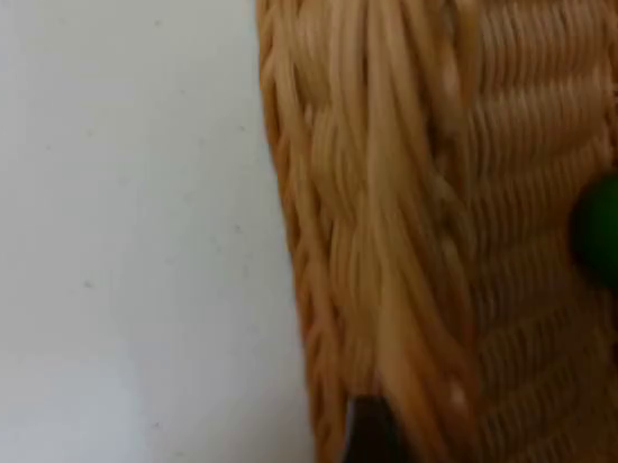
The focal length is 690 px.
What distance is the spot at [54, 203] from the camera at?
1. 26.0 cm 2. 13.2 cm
2
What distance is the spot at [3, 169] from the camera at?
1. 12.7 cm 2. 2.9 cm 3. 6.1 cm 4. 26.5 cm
1
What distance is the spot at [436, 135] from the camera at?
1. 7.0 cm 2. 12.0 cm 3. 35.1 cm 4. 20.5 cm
2
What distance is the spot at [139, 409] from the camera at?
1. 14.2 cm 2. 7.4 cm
1
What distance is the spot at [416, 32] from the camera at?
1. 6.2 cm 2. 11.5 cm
2
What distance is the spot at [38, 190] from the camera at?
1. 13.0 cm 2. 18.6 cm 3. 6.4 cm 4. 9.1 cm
1
